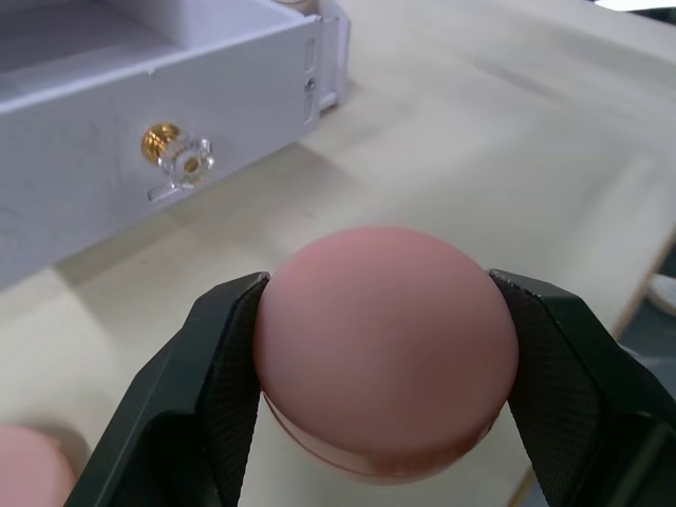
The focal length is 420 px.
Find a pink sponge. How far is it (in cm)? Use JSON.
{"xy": [386, 349], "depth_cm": 7.3}
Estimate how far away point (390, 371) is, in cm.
7.1
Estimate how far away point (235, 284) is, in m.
0.083
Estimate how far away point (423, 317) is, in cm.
7.6
